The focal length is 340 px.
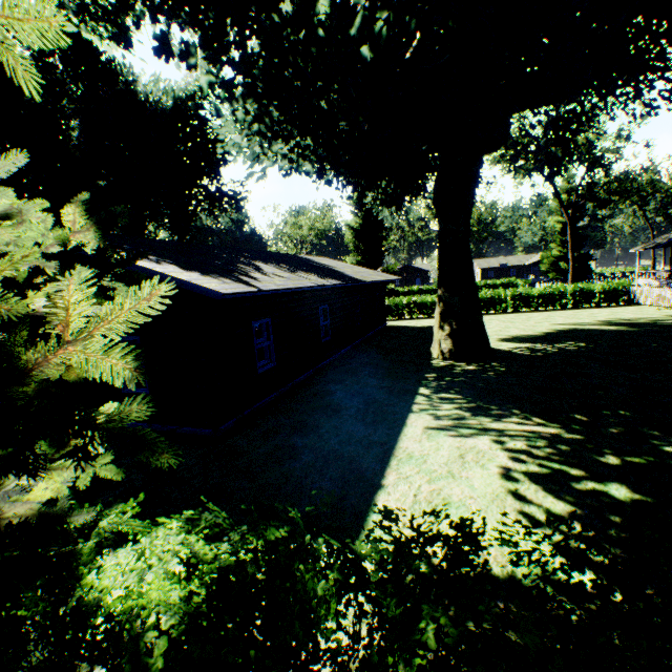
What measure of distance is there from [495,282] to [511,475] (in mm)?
51271

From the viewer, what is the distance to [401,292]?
2140 inches

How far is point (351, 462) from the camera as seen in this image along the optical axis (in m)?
6.79

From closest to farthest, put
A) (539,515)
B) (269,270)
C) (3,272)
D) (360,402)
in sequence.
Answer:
(3,272) < (539,515) < (360,402) < (269,270)

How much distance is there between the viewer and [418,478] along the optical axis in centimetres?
606

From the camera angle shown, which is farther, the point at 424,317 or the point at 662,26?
the point at 424,317

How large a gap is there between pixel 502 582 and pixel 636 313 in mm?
25788

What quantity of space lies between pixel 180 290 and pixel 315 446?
16.2 ft

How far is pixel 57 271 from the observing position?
2750 mm

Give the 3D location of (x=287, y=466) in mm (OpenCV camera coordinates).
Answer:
(-994, 2661, 6840)

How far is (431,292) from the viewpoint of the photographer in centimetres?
5353

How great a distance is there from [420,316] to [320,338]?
18096 millimetres

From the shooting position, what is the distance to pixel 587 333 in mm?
17172

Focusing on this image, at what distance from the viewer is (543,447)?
264 inches

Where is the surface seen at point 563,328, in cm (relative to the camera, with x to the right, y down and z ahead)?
(1296, -45, 1916)

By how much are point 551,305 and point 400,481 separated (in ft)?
91.1

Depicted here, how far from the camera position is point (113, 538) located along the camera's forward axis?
2.78 meters

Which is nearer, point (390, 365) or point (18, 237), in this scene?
point (18, 237)

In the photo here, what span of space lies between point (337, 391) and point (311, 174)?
22.6ft

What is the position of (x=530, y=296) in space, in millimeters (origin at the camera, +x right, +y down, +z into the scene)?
(16059, -3246, 27703)

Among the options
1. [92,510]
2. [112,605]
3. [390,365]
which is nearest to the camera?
[112,605]

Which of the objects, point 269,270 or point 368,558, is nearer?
point 368,558

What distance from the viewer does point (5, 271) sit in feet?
3.84
